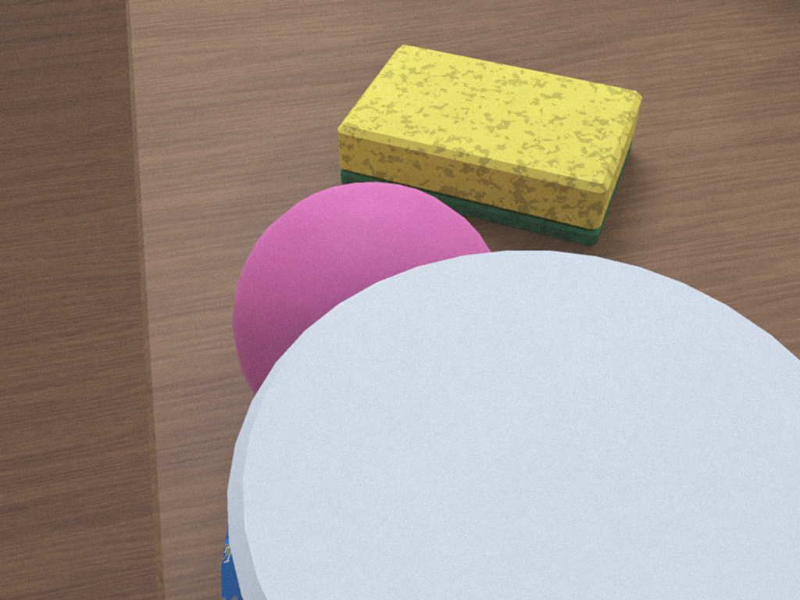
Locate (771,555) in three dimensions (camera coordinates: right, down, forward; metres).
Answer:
(0.040, 0.027, 0.098)

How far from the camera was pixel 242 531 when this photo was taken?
100 mm

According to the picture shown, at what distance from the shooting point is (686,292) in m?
0.125

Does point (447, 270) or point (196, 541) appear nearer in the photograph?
point (447, 270)

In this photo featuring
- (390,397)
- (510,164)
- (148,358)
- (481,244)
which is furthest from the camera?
(510,164)

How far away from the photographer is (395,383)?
0.114m

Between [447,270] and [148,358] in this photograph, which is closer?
[447,270]

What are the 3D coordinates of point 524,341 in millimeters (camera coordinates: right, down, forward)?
(16, 5, 119)

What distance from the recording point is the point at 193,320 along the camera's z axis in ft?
0.881

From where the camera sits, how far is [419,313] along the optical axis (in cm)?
12.3

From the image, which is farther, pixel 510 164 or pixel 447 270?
pixel 510 164

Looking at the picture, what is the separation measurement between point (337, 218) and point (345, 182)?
0.371 ft

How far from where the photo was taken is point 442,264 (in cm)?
13.0

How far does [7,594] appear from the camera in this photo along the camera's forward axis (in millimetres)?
942

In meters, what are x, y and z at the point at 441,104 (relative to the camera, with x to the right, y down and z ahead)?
(0.014, -0.065, 0.304)

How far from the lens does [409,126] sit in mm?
295

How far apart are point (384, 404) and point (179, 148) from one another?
0.783 feet

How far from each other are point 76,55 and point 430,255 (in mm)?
1667

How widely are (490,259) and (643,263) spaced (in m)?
0.167

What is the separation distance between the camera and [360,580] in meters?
0.096

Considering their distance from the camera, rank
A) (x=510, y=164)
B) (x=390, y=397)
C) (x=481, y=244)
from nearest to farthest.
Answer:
(x=390, y=397) → (x=481, y=244) → (x=510, y=164)

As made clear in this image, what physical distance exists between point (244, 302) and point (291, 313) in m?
0.017
